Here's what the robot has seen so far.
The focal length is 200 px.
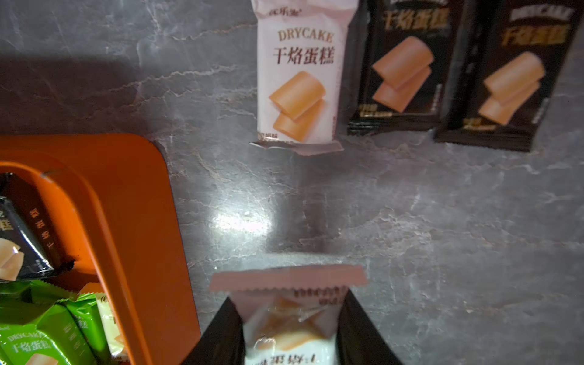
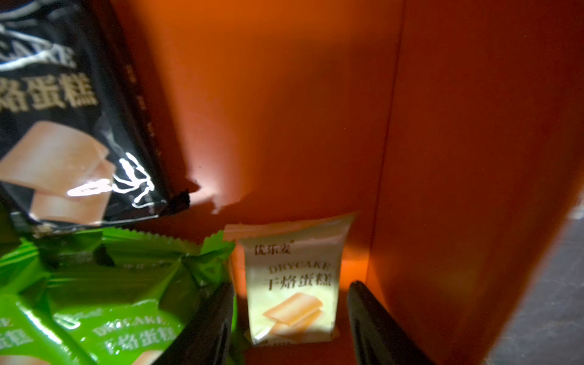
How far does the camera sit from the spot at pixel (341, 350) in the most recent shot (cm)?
11.2 cm.
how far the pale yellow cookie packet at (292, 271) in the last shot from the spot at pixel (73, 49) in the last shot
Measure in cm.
9.8 cm.
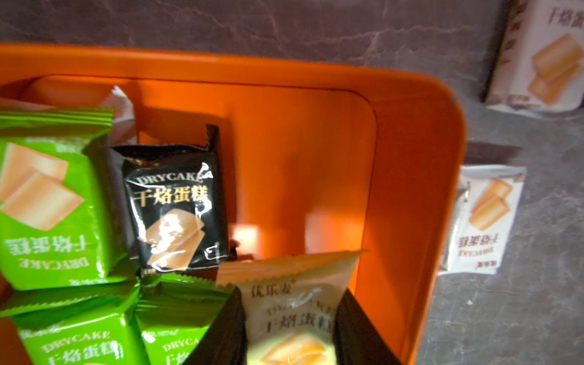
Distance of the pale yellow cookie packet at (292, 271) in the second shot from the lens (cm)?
9.2 cm.
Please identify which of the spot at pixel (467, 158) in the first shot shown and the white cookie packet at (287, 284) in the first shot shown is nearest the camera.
The white cookie packet at (287, 284) in the first shot shown.
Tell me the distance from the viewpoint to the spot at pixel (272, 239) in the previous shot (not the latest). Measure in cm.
8.6 cm.
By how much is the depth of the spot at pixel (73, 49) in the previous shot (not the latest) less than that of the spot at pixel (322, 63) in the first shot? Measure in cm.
5.2 cm.
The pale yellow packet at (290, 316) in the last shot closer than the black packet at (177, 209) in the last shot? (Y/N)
Y.
